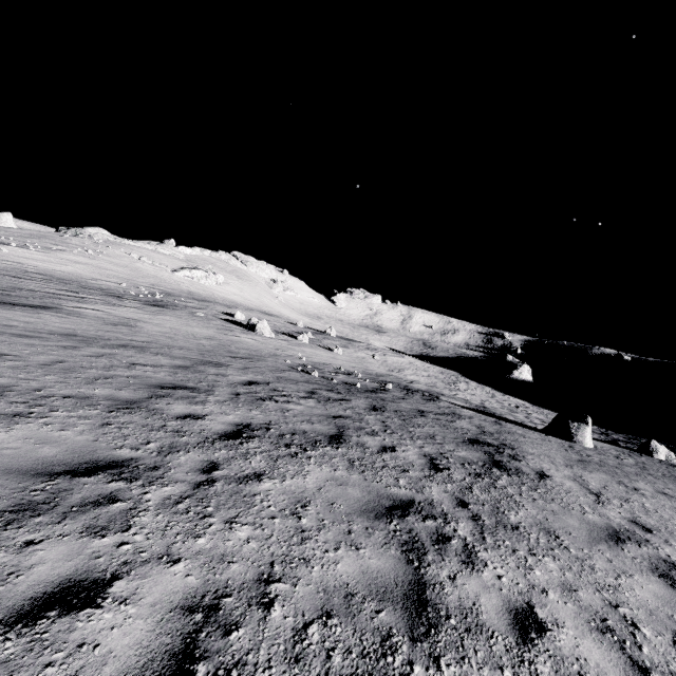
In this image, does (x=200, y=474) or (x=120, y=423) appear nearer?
(x=200, y=474)

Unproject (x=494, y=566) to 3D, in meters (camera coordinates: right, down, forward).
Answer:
(1.95, 2.84, 4.20)

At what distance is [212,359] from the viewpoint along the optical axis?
12.8 m

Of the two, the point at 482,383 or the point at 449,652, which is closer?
the point at 449,652

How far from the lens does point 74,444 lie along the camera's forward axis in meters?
4.58

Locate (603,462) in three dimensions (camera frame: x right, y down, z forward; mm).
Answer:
(9118, 4260, 11602)

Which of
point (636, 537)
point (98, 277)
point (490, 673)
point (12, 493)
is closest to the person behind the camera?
point (490, 673)

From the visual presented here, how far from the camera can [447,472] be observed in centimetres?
691

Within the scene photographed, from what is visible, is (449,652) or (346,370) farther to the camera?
(346,370)

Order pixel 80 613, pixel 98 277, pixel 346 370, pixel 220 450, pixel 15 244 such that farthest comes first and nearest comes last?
pixel 15 244
pixel 98 277
pixel 346 370
pixel 220 450
pixel 80 613

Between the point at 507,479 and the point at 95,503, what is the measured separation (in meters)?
7.48

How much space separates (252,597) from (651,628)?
4.46 m

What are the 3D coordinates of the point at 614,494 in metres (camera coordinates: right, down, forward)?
(6.69, 3.80, 8.19)

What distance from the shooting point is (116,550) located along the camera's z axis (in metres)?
3.04

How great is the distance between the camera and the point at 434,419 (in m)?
11.8

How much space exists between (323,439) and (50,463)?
438 cm

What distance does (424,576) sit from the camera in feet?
12.2

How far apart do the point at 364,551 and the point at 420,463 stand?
3517mm

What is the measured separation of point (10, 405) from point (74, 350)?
4.72 meters

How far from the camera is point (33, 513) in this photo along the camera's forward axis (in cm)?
322

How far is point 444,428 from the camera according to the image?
35.6 feet

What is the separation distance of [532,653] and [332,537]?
212cm

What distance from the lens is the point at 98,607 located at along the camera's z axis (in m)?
2.50
